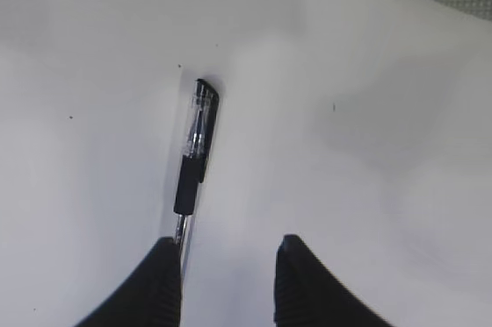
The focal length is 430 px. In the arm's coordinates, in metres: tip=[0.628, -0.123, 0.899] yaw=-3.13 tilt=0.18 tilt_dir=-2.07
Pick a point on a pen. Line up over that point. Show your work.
Pen: pixel (204, 109)
Spot straight below the gripper: (205, 157)
Error right in the picture ≈ 0.000 m
Error up in the picture ≈ 0.023 m
Picture right, in the arm's axes = (cos(yaw), sin(yaw)) = (cos(-3.13), sin(-3.13)) = (-1.000, -0.012)
Picture up, in the arm's axes = (-sin(yaw), cos(yaw)) = (0.012, -1.000)
Move = error right × picture right + error up × picture up = 0.000 × (-1.000, -0.012) + 0.023 × (0.012, -1.000) = (0.000, -0.023) m
Goal = tip + move = (0.628, -0.123) + (0.000, -0.023) = (0.628, -0.146) m
Distance to move = √(0.000² + (-0.023)²) = 0.023 m
Already lined up (within 0.02 m)? 0.023 ≥ 0.02, so no
